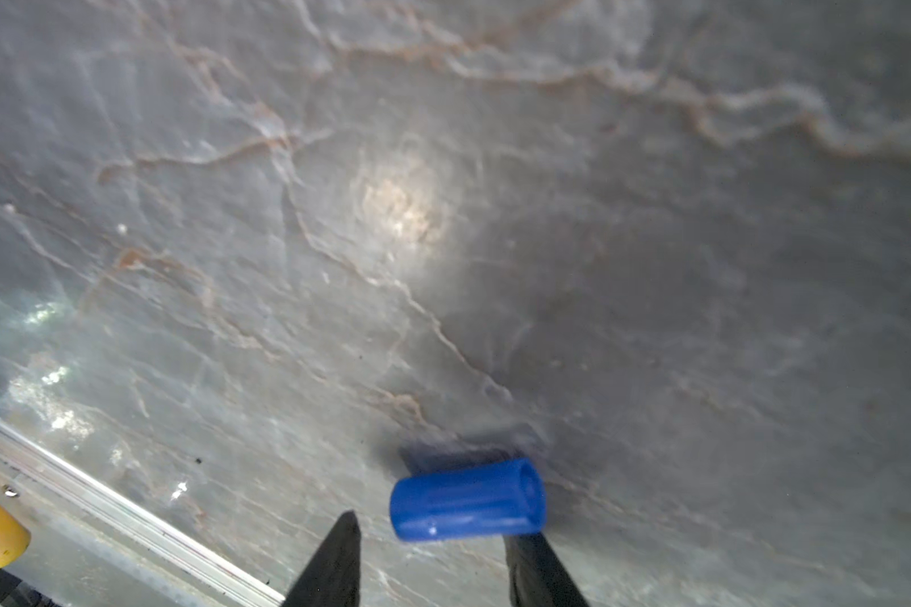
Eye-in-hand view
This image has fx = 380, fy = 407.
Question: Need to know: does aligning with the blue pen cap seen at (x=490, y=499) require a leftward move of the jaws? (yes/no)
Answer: no

